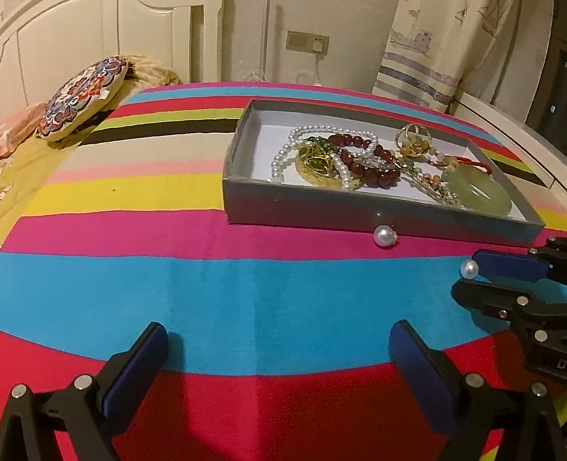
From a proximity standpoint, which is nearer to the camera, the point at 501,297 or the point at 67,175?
the point at 501,297

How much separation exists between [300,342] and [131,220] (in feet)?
0.450

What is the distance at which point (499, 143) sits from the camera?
0.465 metres

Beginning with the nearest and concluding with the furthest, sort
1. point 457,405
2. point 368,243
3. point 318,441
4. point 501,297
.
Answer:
point 457,405
point 318,441
point 501,297
point 368,243

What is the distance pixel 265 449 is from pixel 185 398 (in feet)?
0.131

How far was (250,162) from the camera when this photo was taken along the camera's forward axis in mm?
224

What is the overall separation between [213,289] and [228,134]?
0.632ft

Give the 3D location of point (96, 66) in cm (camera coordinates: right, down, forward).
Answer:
(-62.3, -57.3, 62.3)

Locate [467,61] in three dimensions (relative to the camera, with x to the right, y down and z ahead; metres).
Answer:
(0.504, -0.476, 0.499)

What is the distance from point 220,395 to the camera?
0.315ft

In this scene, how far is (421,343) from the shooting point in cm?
8.6

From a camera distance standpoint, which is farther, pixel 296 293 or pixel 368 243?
pixel 368 243

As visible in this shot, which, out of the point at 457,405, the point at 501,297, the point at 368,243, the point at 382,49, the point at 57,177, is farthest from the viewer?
the point at 382,49

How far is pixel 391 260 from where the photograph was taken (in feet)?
0.528

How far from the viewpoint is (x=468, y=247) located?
17.9cm

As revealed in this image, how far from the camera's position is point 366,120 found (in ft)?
0.938

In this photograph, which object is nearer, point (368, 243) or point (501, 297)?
point (501, 297)

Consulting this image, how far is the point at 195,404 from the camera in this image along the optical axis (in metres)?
0.091

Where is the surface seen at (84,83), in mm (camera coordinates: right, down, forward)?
(-623, -483, 585)

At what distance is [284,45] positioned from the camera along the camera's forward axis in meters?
0.935

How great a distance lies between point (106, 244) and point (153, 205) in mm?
45

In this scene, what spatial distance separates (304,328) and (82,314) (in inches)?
4.73

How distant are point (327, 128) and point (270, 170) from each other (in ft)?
0.373
